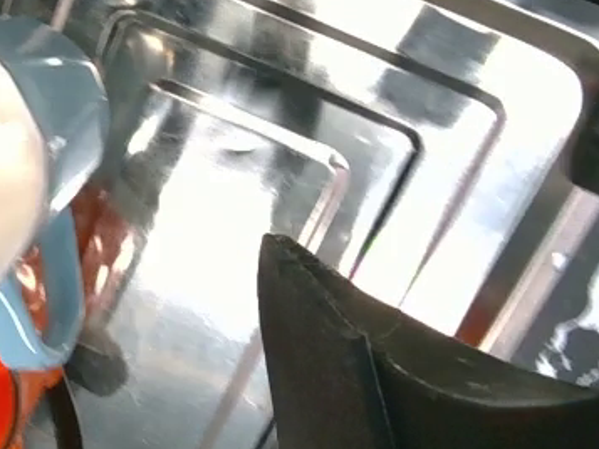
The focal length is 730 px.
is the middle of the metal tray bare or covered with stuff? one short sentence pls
The middle of the metal tray is bare.
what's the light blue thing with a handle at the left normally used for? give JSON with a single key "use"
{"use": "holding drinks such as coffee or tea"}
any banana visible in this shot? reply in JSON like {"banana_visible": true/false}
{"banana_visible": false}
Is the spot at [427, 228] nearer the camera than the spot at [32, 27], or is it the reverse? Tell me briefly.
Should be the spot at [32, 27].
